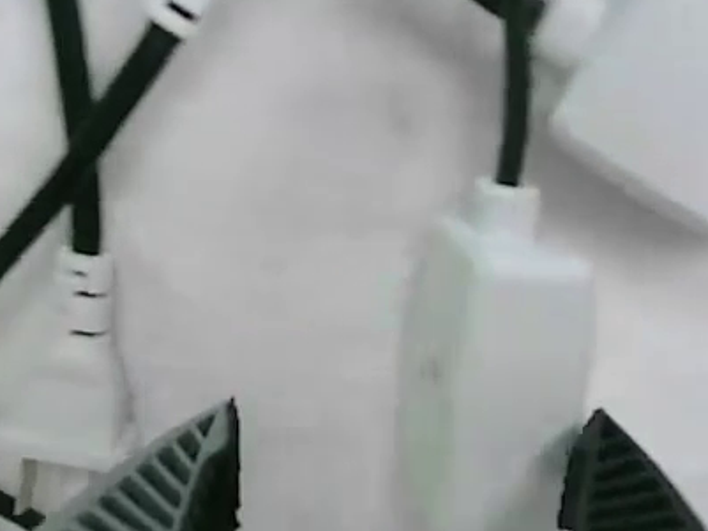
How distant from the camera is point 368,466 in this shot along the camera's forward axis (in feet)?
0.48

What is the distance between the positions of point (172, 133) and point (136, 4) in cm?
1.8

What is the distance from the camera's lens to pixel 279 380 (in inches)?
5.41

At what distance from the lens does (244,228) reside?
124 mm

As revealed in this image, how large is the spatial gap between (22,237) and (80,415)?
0.03 m

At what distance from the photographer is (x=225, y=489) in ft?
0.38

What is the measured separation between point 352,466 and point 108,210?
2.53 inches

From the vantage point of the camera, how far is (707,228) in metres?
0.12

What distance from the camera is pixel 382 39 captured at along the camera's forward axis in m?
0.11

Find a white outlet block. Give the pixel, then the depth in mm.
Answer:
(495, 378), 119 mm

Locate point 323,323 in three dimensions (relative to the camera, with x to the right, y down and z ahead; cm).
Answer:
(-0.5, 1.0, 13.3)

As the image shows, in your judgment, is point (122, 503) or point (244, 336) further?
point (244, 336)

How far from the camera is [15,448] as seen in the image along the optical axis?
13.5cm

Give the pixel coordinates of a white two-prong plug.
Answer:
(67,413)

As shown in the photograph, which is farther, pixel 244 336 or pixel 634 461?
pixel 244 336

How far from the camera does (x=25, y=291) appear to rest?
0.414 feet

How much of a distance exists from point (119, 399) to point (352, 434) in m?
0.04

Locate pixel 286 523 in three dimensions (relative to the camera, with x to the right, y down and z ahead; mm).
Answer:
(-13, 49, 152)
